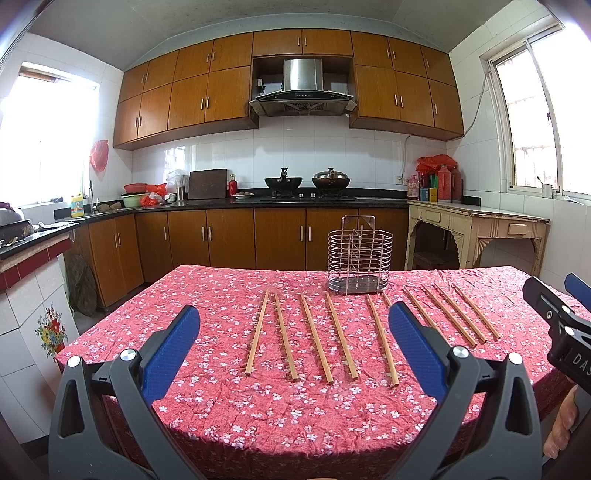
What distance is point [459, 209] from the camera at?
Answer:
33.3 inches
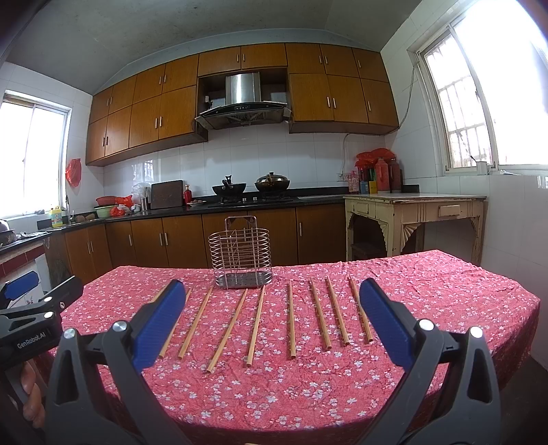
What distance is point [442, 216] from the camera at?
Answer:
31.0 inches
